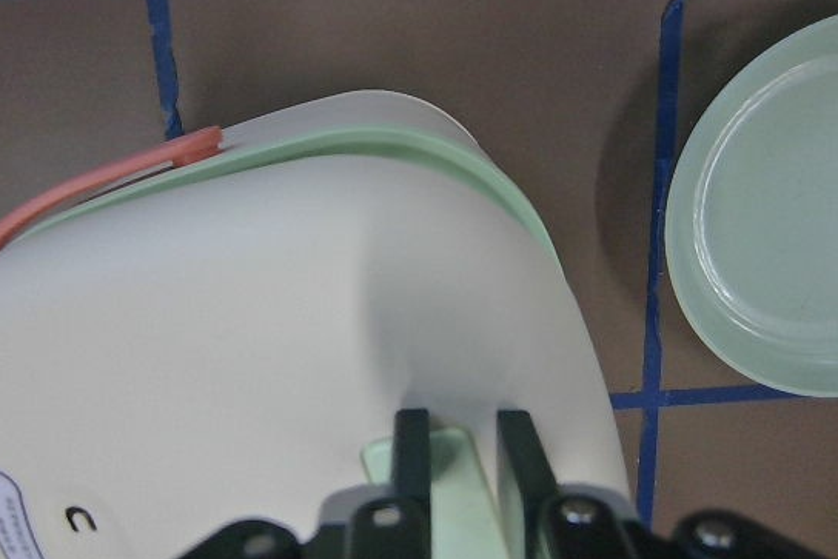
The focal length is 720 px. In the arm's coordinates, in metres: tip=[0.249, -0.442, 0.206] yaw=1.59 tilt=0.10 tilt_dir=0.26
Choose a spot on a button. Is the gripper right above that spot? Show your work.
Button: at (453, 488)
Where the gripper would land: (454, 410)
Error right in the picture: about -0.005 m
Error up in the picture: about 0.014 m (measured parallel to the ground, though from here the point appears below the landing spot)
Picture right, in the arm's axes = (cos(yaw), sin(yaw)) = (cos(1.59), sin(1.59)) = (-0.019, 1.000)
Picture up, in the arm's axes = (-sin(yaw), cos(yaw)) = (-1.000, -0.019)
Move = error right * picture right + error up * picture up = -0.005 * (-0.019, 1.000) + 0.014 * (-1.000, -0.019) = (-0.014, -0.005) m
New position = tip + move = (0.249, -0.442) + (-0.014, -0.005) = (0.235, -0.447) m
Distance to move = sqrt((-0.014)^2 + (-0.005)^2) = 0.015 m
Lined up (within 0.02 m)? 0.015 < 0.02, so yes
